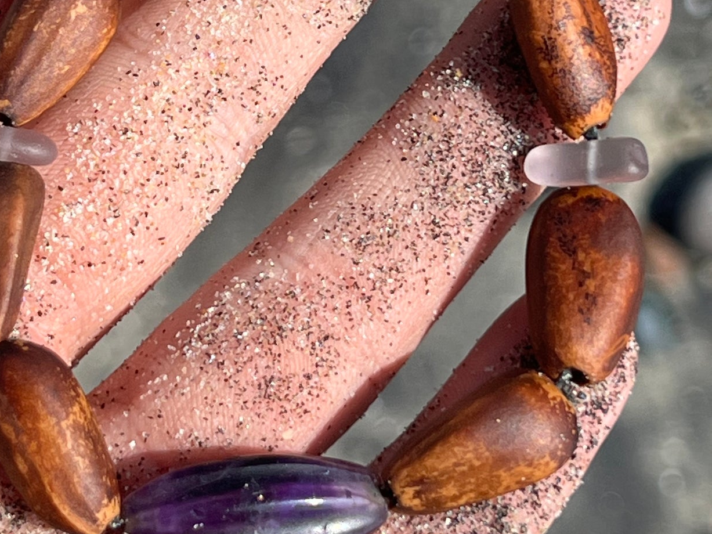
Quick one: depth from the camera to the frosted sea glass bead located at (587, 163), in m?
0.144 metres
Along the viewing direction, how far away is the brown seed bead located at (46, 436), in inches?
5.2 inches
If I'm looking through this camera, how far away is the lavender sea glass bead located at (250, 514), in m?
0.133 metres
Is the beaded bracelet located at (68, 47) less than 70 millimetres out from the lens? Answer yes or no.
No
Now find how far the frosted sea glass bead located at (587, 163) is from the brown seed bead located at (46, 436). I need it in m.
0.058 metres
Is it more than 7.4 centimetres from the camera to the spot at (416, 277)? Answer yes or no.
Yes
